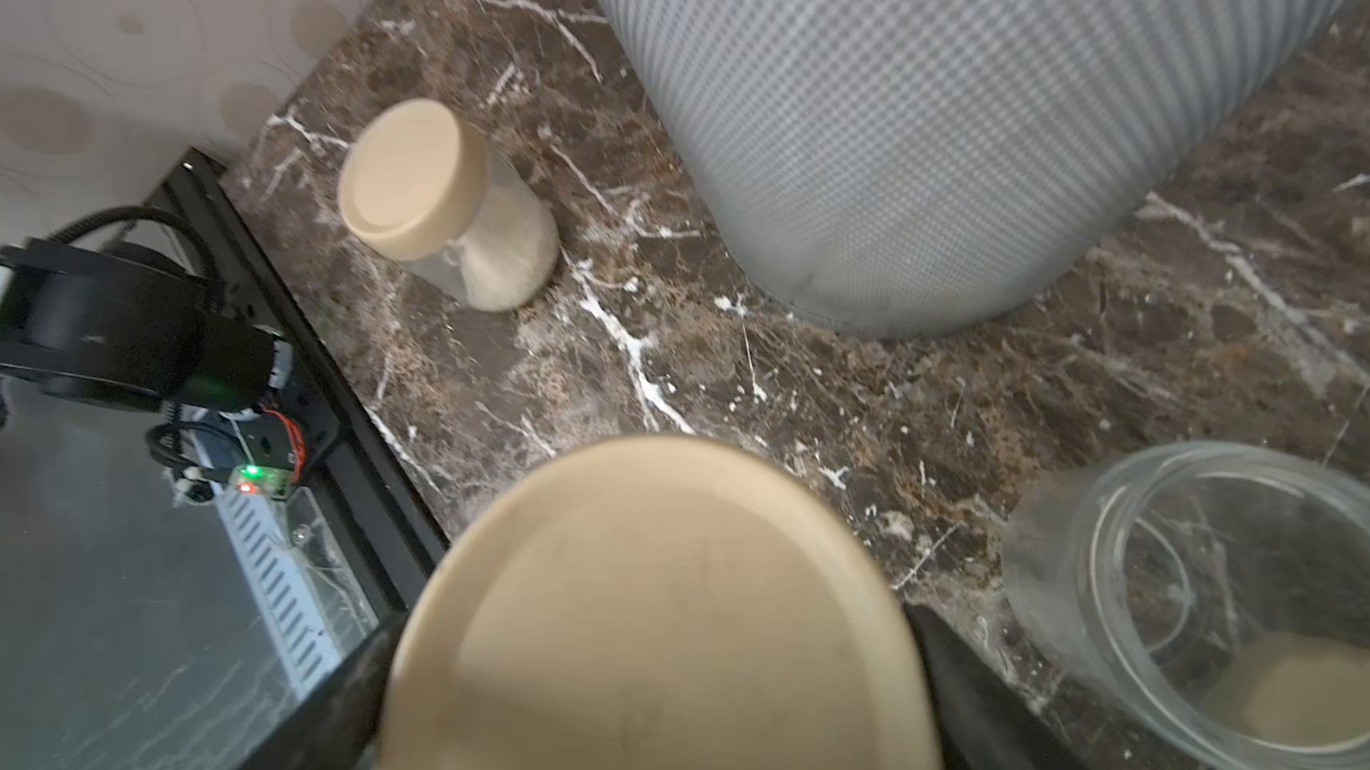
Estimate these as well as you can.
Compared to the jar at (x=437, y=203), is the beige lid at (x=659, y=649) more to the left or to the right in this photo?
a) right
b) left

a

Seen from the camera, does the beige lid have to move closer or farther to get over to the jar?
a) closer
b) farther

b

Is the 18 centimeters opening of the gripper too small for the jar?
a) No
b) Yes

a

